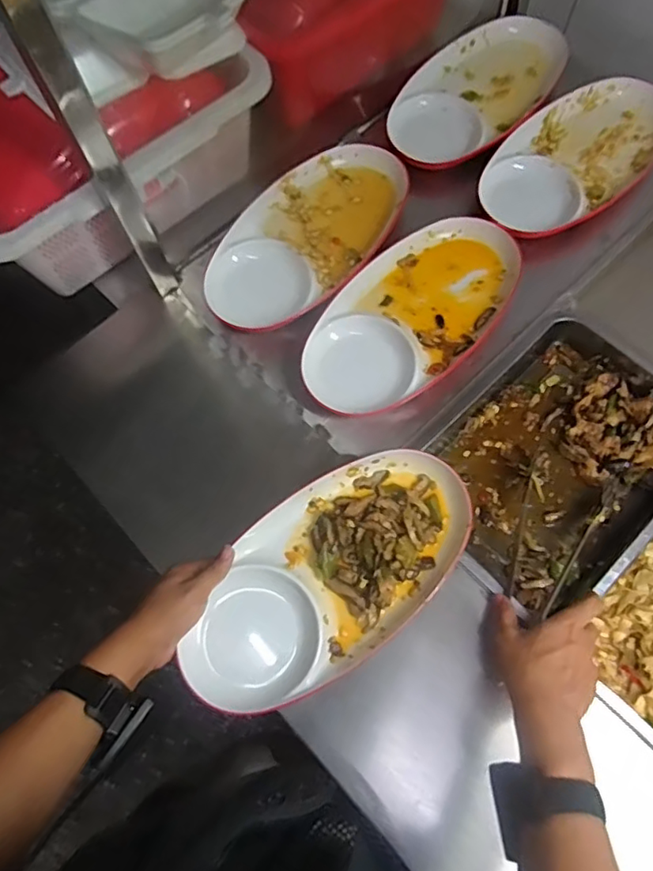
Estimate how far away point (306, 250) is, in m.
0.764
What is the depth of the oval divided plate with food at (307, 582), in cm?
59.4
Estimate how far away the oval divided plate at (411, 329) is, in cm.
72.5
